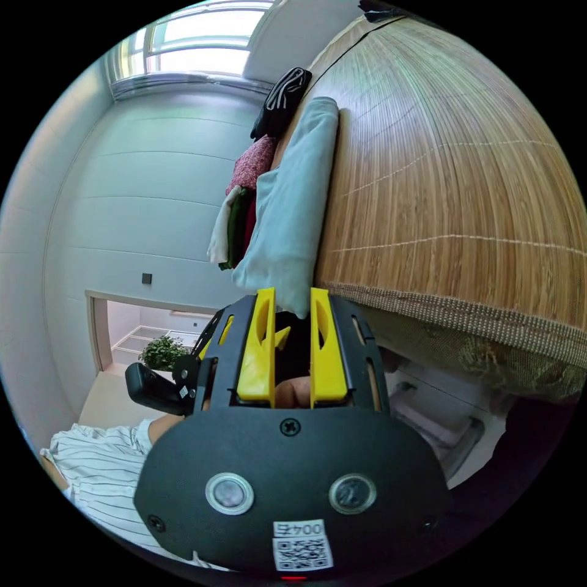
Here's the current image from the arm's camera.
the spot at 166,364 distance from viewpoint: 1860mm.
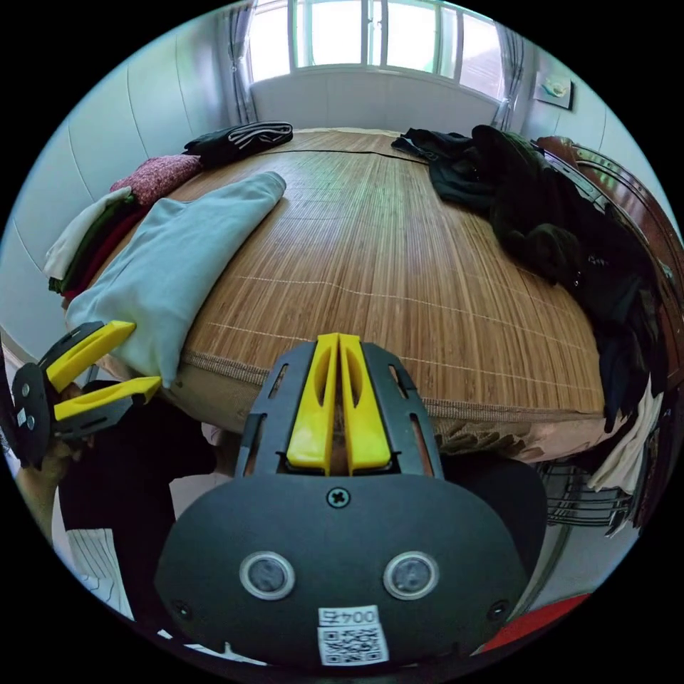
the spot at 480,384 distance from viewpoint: 152mm.
